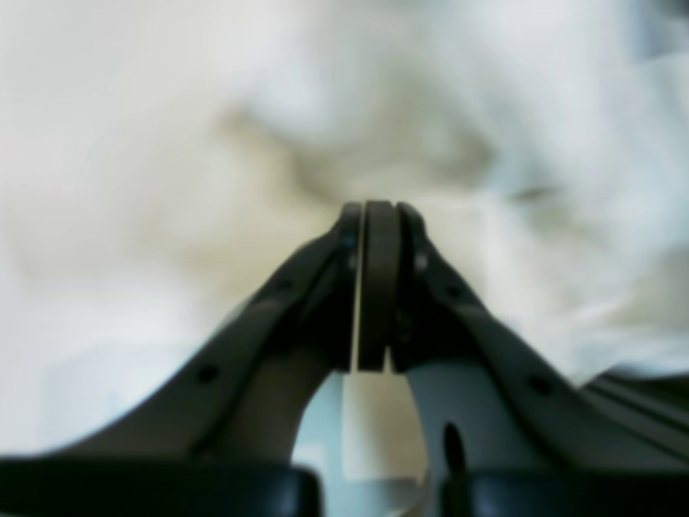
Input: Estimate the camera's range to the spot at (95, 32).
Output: Its depth is about 12.4 centimetres.
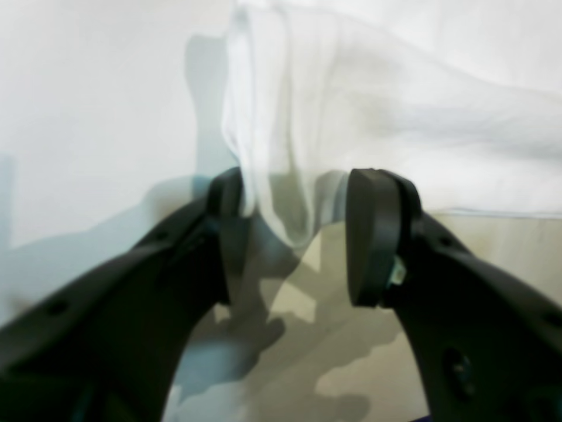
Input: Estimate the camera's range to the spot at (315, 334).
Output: Its depth is about 15.2 centimetres.
